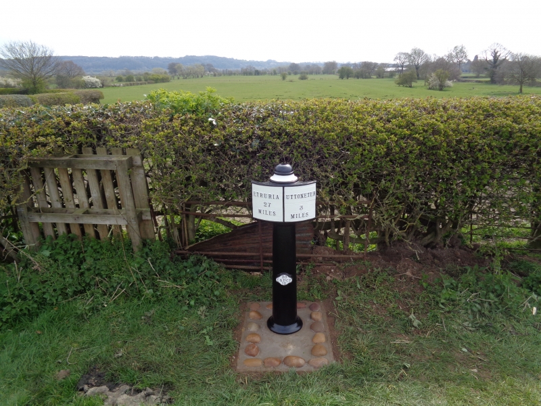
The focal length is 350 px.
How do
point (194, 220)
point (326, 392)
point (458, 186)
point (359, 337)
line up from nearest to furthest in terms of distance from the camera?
point (326, 392) < point (359, 337) < point (458, 186) < point (194, 220)

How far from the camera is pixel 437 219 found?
4160 mm

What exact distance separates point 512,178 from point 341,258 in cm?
199

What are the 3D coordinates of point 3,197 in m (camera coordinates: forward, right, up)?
(3.66, -2.83, 0.05)

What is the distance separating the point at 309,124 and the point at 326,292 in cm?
184

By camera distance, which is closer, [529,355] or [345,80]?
[529,355]

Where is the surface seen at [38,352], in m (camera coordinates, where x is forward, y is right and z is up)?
(3.02, -2.03, -1.31)

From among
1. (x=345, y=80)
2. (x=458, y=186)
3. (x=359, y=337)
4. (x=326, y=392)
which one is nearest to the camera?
(x=326, y=392)

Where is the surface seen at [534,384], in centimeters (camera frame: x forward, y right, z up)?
(262, 200, -137)

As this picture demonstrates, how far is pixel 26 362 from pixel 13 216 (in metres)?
2.02

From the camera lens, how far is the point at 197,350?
9.87 ft

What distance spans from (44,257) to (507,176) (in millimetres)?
5063

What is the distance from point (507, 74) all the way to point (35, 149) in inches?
443

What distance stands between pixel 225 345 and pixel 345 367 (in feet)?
3.44

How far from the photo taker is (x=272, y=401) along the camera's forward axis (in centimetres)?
249

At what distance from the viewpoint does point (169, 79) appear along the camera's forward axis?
4172 centimetres

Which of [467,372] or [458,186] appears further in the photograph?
[458,186]

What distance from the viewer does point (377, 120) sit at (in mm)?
3674

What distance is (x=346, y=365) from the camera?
2834 mm

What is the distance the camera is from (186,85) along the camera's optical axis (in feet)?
97.9

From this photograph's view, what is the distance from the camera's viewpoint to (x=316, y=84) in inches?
924

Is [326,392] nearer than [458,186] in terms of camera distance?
Yes

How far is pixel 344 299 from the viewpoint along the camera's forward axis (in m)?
3.68
